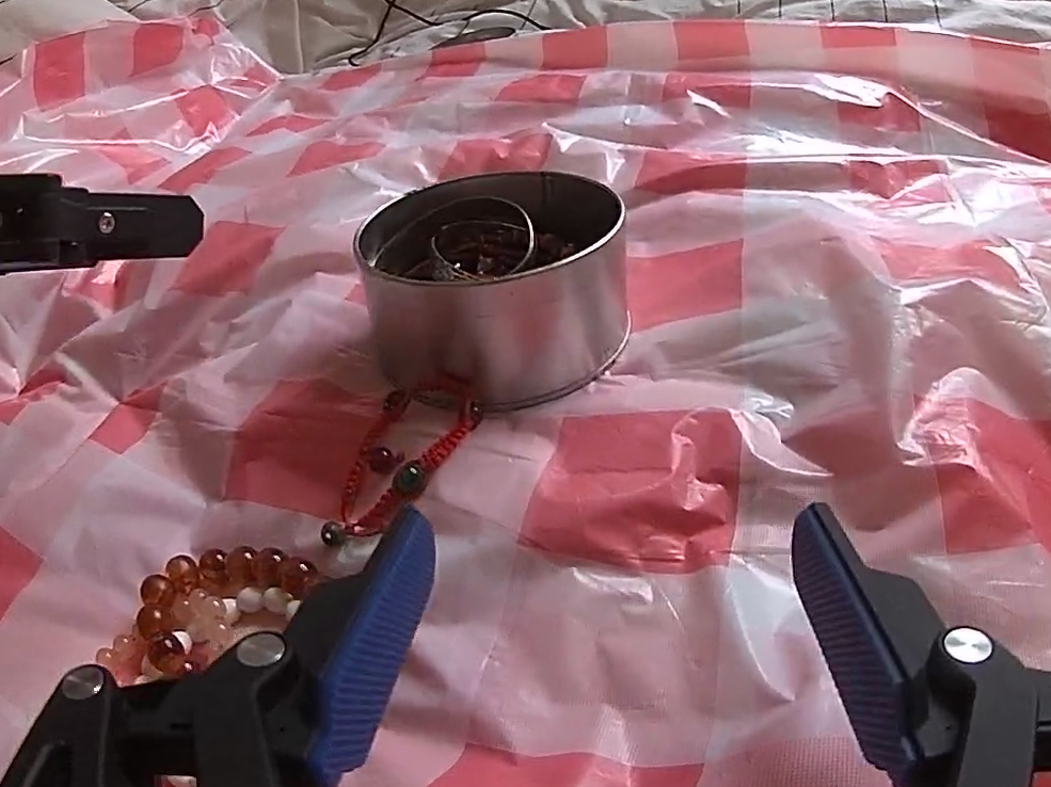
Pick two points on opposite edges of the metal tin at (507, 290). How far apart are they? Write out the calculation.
True span ~ 8.8 cm
Edge pixels: (367, 297), (626, 285)
Apparent span = sqrt((626 - 367)**2 + (297 - 285)**2) = 259 px
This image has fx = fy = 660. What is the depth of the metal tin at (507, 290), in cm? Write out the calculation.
Distance = focal length * true span / apparent span = 660 * 8.8 / 259 = 22.4 cm
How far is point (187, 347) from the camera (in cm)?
26.2
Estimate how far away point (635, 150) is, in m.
0.364
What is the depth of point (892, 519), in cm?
15.7
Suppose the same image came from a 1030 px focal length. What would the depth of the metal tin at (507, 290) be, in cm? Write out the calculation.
Distance = focal length * true span / apparent span = 1030 * 8.8 / 259 = 35.0 cm
